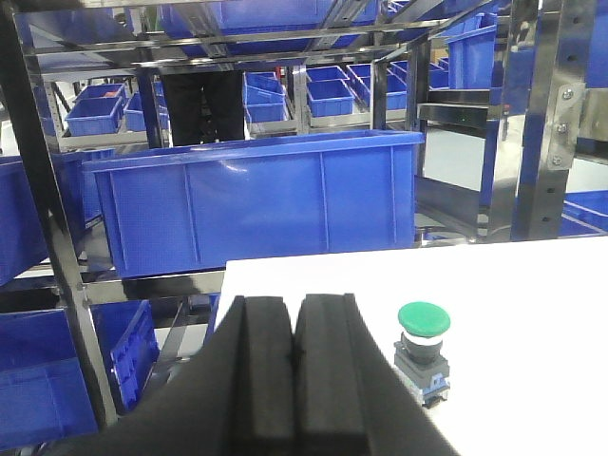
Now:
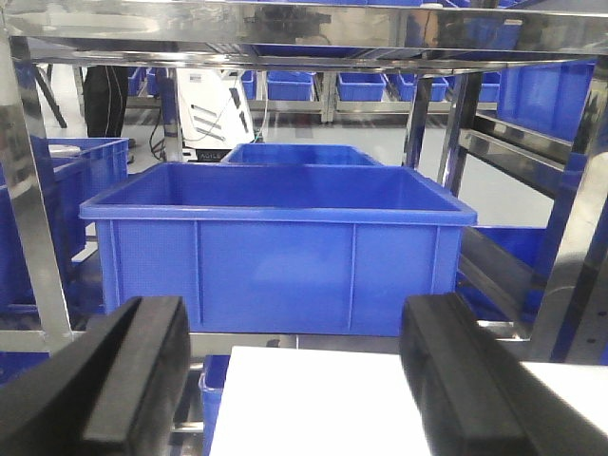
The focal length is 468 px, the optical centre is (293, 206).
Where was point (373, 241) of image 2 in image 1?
[339, 168]
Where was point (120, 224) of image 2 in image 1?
[118, 176]
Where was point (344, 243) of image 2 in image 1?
[314, 173]
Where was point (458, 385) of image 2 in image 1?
on the gripper
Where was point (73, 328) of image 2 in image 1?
[84, 280]
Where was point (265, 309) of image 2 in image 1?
[253, 241]
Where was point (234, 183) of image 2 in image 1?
hidden
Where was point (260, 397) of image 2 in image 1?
[253, 287]
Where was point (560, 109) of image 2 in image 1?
hidden
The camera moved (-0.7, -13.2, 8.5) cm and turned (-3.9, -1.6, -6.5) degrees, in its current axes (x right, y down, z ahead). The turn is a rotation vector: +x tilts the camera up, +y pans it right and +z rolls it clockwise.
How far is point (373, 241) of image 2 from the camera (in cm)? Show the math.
Match in image 1: (339, 168)
Lens distortion: small
With the camera's turn undone = (339, 168) rotated by (3.9, 1.6, 6.5) degrees = (358, 142)
Shift in y = 142 - 241 = -99 px
Pixels from centre = 142 - 206 = -64 px
Depth = (focal length × move down - pixels from centre × move ahead) / shift = (468 × (-13.2) - (-64) × 8.5) / (-99) = (-6177.6 - (-544)) / (-99) = -5633.6 / (-99) = 56.9 cm
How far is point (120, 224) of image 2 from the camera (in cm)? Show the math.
Match in image 1: (118, 176)
Lens distortion: small
With the camera's turn undone = (118, 176) rotated by (3.9, 1.6, 6.5) degrees = (138, 125)
Shift in y = 125 - 224 = -99 px
Pixels from centre = 125 - 206 = -81 px
Depth = (focal length × move down - pixels from centre × move ahead) / shift = (468 × (-13.2) - (-81) × 8.5) / (-99) = (-6177.6 - (-688.5)) / (-99) = -5489.1 / (-99) = 55.4 cm
